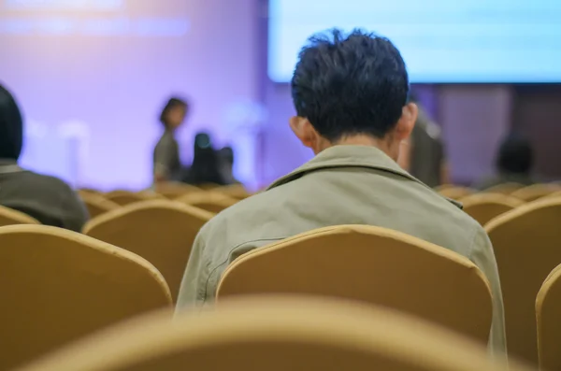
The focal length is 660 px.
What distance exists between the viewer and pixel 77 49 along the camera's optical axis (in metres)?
8.08

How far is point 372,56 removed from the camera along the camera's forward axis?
1.36m

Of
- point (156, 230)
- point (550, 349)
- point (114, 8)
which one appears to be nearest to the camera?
point (550, 349)

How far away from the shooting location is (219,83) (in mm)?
8086

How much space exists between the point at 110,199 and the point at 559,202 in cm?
205

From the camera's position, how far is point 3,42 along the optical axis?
8070mm

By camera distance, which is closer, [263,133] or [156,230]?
[156,230]

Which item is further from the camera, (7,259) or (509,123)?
(509,123)

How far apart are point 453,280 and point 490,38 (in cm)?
693

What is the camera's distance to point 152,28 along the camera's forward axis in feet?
26.6

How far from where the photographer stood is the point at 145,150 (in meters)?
8.06

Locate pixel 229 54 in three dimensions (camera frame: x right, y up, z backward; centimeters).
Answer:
(-63, 161, -812)

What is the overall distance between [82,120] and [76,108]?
0.53ft

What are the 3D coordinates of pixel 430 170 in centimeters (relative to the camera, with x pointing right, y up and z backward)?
(124, 12, -547)

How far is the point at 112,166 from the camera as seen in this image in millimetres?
8047

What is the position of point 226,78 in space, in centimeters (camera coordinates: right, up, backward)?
(-66, 130, -809)

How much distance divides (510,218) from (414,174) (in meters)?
4.03

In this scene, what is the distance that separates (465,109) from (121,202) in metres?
6.39

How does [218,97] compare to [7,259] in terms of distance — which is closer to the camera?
[7,259]

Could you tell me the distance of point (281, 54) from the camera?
7.43 m

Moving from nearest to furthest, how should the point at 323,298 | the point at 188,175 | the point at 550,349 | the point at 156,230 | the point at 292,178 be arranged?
the point at 323,298 → the point at 550,349 → the point at 292,178 → the point at 156,230 → the point at 188,175

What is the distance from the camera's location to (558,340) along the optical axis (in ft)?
3.12

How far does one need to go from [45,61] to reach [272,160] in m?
3.04
